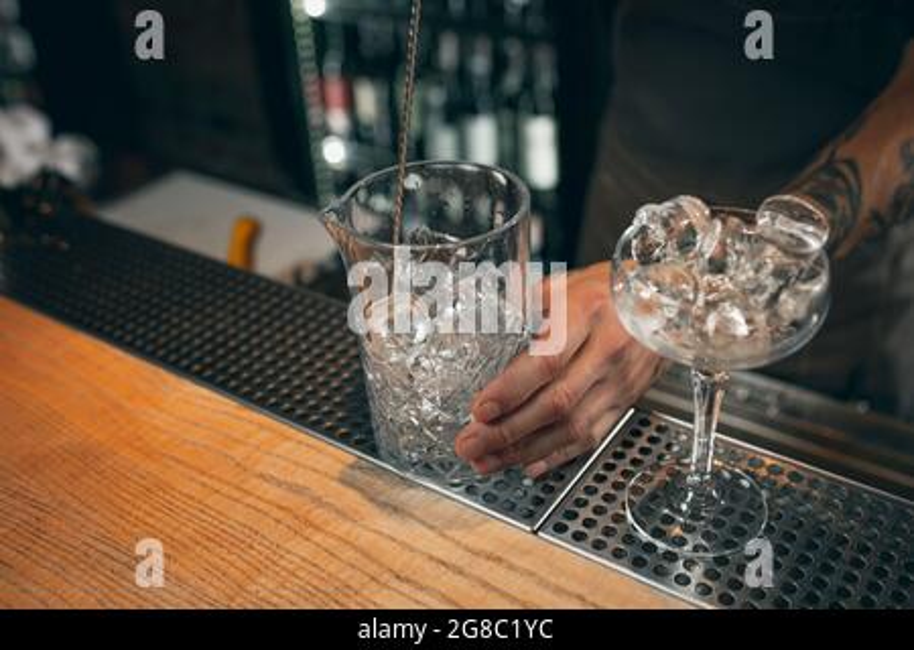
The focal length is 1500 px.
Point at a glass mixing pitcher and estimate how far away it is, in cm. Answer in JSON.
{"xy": [435, 301], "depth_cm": 69.9}
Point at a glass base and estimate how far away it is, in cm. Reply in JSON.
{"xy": [695, 510], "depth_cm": 68.5}
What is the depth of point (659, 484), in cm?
70.2
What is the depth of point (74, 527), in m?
0.70
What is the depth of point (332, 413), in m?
0.77
